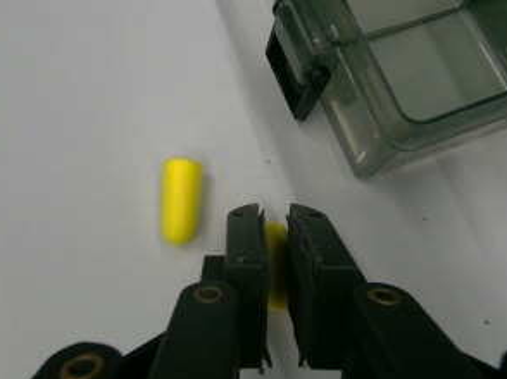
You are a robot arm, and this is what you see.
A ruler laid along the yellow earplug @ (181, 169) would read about 2.5 cm.
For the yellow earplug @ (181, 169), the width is 1.0 cm.
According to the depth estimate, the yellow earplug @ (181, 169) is 10.9 cm from the camera.
